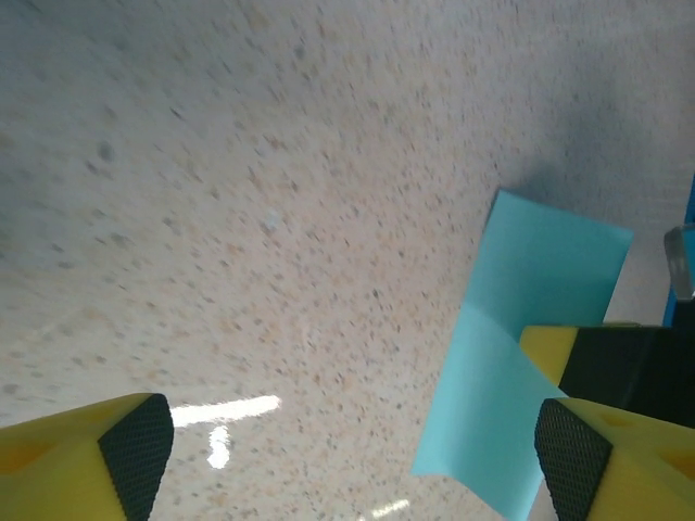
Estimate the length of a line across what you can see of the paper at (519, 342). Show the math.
Real size ≈ 18.9 cm
Edges: (468, 487), (566, 213)
Size in the image = sqrt((566 - 468)^2 + (487 - 213)^2) = 291 px
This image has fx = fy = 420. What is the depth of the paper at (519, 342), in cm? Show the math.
Distance = focal length * real size / size in the image = 420 * 18.9 / 291 = 27.3 cm
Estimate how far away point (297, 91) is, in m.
0.17
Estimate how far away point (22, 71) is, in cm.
11.7
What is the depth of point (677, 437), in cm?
7.0
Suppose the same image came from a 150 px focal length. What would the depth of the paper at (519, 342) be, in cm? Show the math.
Distance = focal length * real size / size in the image = 150 * 18.9 / 291 = 9.7 cm
